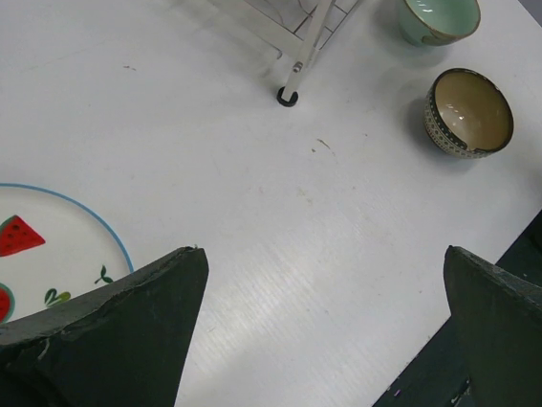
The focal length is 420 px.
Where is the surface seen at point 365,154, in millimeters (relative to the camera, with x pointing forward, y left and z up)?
(472, -110, 57)

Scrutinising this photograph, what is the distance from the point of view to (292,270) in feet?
1.342

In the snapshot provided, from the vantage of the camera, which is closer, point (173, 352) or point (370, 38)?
point (173, 352)

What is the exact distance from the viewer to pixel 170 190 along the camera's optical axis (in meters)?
0.410

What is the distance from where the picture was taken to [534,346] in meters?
0.077

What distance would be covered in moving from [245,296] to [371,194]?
0.586 feet

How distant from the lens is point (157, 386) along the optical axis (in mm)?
113

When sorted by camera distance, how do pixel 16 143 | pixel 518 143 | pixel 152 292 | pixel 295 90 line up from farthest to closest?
pixel 518 143
pixel 295 90
pixel 16 143
pixel 152 292

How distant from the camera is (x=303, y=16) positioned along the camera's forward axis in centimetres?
52.1

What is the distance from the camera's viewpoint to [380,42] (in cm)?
53.8

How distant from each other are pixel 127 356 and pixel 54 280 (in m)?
0.297

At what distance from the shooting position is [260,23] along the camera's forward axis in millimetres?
425

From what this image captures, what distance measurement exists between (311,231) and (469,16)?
363 mm

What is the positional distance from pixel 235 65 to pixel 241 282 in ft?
0.792

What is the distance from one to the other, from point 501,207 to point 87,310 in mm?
519

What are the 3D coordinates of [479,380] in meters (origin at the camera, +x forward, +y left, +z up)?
(0.107, -0.057, -0.049)

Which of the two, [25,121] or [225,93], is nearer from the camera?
[25,121]

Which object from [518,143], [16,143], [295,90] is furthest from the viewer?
[518,143]

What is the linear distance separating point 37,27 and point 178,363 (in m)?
0.429

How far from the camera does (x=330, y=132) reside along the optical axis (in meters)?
0.472

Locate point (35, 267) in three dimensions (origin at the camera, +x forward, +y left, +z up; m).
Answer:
(0.358, 0.187, -0.051)

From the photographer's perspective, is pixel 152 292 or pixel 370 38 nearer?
pixel 152 292

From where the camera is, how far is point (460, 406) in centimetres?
39.7
